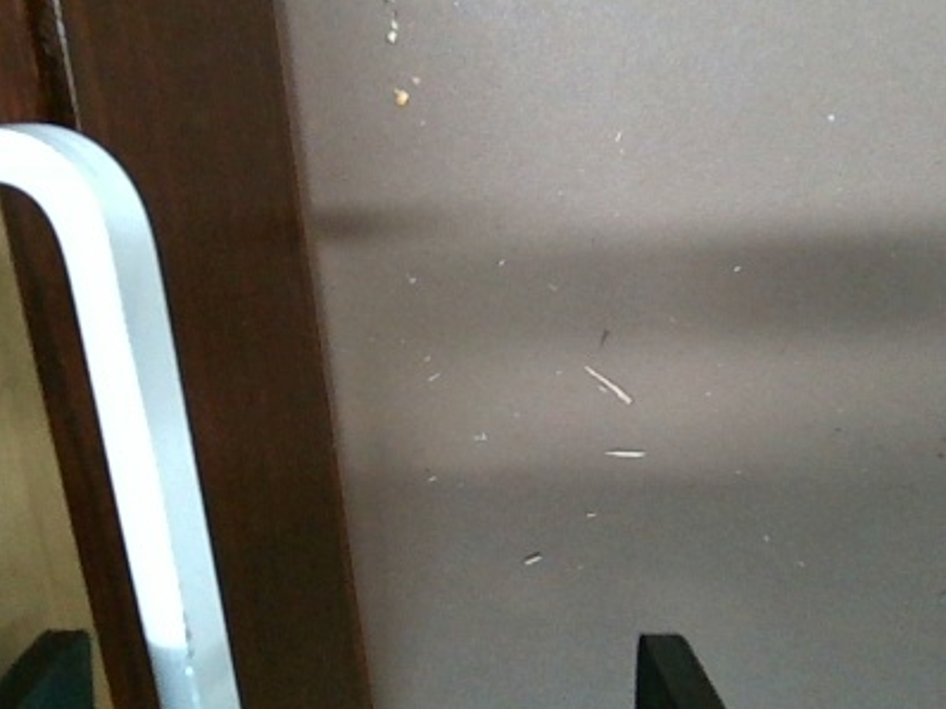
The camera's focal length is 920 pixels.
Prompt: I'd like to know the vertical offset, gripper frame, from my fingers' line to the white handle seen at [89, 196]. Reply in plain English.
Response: In end-effector coordinates, the vertical delta from the gripper's pointing axis to the white handle seen at [89, 196] is 8.3 centimetres up.

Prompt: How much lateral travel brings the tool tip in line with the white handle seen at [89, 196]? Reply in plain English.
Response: The left/right gap between the gripper fingers and the white handle seen at [89, 196] measures 3.6 centimetres left.

